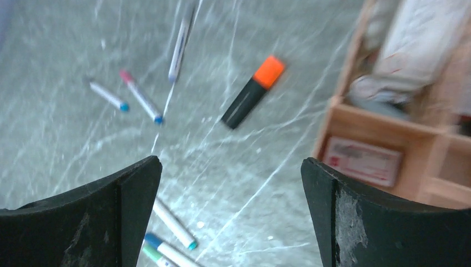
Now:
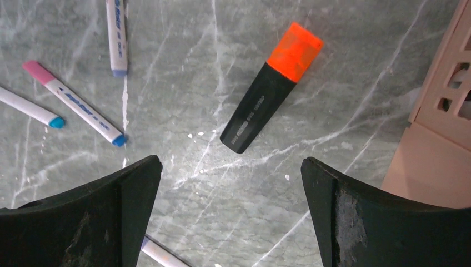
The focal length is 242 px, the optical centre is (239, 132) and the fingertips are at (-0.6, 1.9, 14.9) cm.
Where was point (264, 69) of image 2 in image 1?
[250, 81]
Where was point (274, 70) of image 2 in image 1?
[256, 81]
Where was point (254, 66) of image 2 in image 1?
[247, 79]
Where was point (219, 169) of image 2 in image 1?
[216, 143]
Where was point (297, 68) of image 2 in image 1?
[268, 78]
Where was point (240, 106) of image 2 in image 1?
[235, 100]
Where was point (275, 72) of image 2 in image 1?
[256, 83]
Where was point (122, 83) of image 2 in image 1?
[171, 86]
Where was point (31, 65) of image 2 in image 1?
[122, 72]
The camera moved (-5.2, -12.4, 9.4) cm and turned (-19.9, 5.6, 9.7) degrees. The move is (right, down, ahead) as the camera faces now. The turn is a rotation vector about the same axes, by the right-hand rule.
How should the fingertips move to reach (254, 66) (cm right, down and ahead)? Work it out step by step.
Same point in image 1: (247, 79)
Lens distortion: small
With the camera's turn undone = (247, 79) rotated by (19.9, -5.6, -9.7) degrees = (204, -19)
Disparity in y = -19 - 66 = -85 px
Pixels from centre = -19 - 132 = -151 px
Depth = (focal length × move down - pixels from centre × move ahead) / disparity = (242 × (-12.4) - (-151) × 9.4) / (-85) = (-3000.8 - (-1419.4)) / (-85) = -1581.4 / (-85) = 18.6 cm
Right of the camera = (x - centre x) × depth / focal length = (254 - 239) × 18.6 / 242 = 1.2 cm
Down from the camera = (y - centre y) × depth / focal length = (66 - 132) × 18.6 / 242 = -5.1 cm
From the fingertips = (right, down, depth) - fingertips = (1.2, -5.1, 18.6) - (-0.6, 1.9, 14.9) = (1.8, -7.0, 3.7) cm
Would closing now pinch that exact spot? no
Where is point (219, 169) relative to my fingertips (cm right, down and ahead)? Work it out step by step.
Same point in image 1: (216, 143)
Lens distortion: small
With the camera's turn undone = (216, 143) rotated by (19.9, -5.6, -9.7) degrees = (185, 63)
Disparity in y = 63 - 169 = -106 px
Pixels from centre = 63 - 132 = -69 px
Depth = (focal length × move down - pixels from centre × move ahead) / disparity = (242 × (-12.4) - (-69) × 9.4) / (-106) = (-3000.8 - (-648.6)) / (-106) = -2352.2 / (-106) = 22.2 cm
Right of the camera = (x - centre x) × depth / focal length = (219 - 239) × 22.2 / 242 = -1.8 cm
Down from the camera = (y - centre y) × depth / focal length = (169 - 132) × 22.2 / 242 = 3.4 cm
From the fingertips = (right, down, depth) - fingertips = (-1.8, 3.4, 22.2) - (-0.6, 1.9, 14.9) = (-1.2, 1.5, 7.3) cm
Would closing now pinch that exact spot? no
